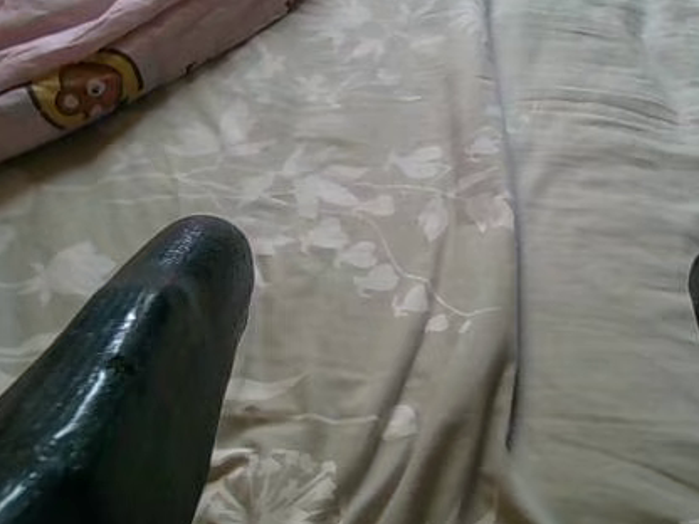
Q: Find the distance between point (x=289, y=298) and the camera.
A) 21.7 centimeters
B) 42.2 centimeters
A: B)
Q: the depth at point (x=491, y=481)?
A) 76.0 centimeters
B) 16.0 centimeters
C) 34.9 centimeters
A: C)
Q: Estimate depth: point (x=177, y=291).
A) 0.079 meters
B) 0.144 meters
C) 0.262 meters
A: A)
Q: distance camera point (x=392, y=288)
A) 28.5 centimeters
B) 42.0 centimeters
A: B)
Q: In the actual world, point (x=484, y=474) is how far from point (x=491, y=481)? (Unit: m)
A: 0.005 meters
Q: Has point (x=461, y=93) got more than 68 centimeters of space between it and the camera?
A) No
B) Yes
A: A)
